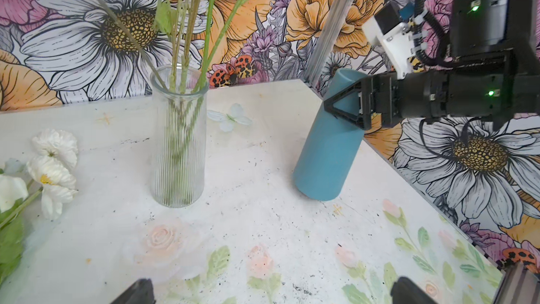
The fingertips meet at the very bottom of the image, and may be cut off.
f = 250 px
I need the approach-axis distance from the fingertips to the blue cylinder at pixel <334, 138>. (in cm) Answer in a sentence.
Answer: The fingertips would draw level with the blue cylinder at pixel <334, 138> after a forward move of 30.6 centimeters.
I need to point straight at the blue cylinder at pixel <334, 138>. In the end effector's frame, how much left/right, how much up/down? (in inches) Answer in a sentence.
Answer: In the gripper's own frame, pointing the fingers straight at the blue cylinder at pixel <334, 138> calls for a shift of 4.1 inches right and 2.8 inches down.
